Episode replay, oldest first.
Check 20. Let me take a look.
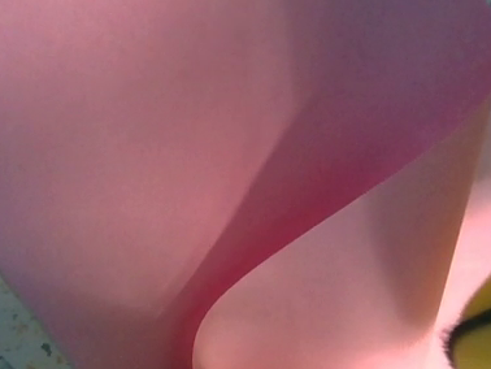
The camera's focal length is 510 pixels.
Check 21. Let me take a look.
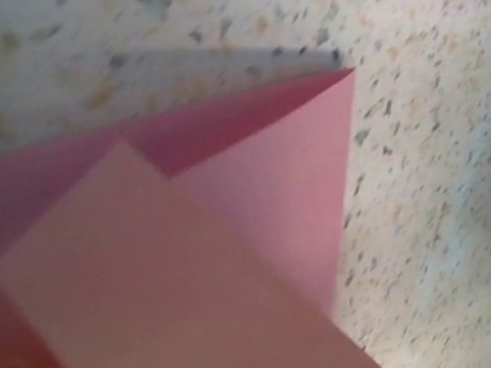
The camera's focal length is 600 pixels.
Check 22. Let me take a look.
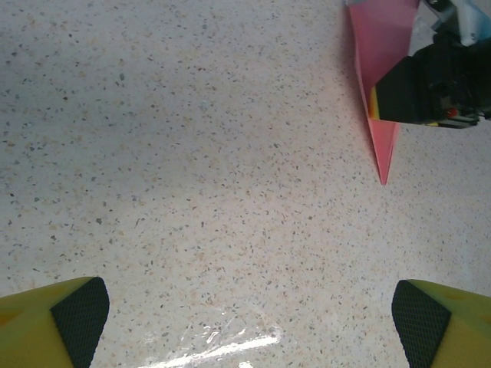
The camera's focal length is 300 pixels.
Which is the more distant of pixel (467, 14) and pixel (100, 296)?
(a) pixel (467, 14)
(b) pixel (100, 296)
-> (a) pixel (467, 14)
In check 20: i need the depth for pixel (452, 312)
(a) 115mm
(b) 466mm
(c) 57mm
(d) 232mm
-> (a) 115mm
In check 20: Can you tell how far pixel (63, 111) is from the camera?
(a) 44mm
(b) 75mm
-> (b) 75mm
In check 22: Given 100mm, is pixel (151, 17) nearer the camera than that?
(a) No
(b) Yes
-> (a) No
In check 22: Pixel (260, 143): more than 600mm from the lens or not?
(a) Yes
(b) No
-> (b) No
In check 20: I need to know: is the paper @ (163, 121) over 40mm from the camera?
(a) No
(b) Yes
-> (b) Yes
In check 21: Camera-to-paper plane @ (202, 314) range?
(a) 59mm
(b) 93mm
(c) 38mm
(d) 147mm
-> (b) 93mm
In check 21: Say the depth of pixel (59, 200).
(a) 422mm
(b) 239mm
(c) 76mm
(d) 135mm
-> (c) 76mm
